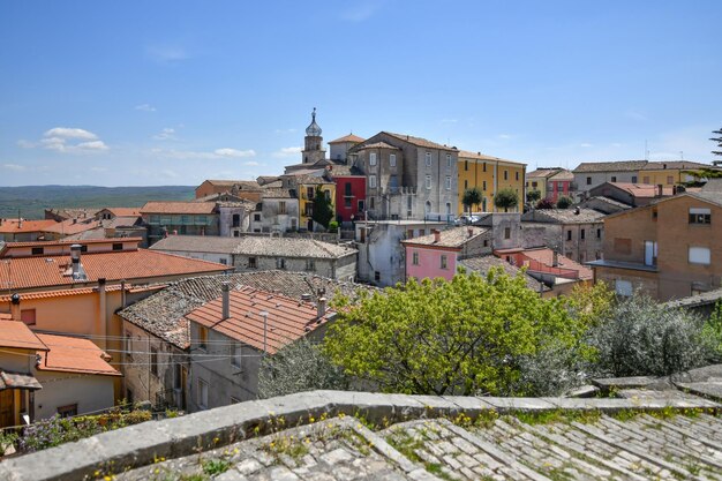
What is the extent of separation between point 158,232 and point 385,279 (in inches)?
1171

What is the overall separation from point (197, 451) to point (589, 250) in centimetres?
4978

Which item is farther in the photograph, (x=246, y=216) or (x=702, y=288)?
(x=246, y=216)

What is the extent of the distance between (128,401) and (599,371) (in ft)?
62.5

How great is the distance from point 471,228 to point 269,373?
28.7 m

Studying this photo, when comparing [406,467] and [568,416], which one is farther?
[568,416]

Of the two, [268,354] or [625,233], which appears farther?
[625,233]

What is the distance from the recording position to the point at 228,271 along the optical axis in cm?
3384

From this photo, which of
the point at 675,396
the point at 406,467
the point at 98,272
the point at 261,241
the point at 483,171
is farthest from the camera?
the point at 483,171

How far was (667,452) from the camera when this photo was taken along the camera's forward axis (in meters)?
5.96

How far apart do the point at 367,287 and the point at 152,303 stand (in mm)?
9439

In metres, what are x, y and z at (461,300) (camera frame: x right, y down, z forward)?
(2.20, 1.31, 11.82)

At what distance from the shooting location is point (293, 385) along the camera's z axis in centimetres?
1109

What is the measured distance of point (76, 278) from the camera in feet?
85.2

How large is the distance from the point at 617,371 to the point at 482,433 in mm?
5951

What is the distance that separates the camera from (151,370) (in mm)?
21047

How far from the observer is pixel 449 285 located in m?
12.8

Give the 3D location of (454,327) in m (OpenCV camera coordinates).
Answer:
(1.97, 1.81, 11.38)

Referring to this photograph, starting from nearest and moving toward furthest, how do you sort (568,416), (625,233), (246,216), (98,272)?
(568,416)
(98,272)
(625,233)
(246,216)

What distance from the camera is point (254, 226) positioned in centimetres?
5962

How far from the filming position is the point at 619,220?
3306cm

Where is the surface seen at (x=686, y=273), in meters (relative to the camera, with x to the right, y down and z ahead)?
(17.40, 1.79, 28.95)

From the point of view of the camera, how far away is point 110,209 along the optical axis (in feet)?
253
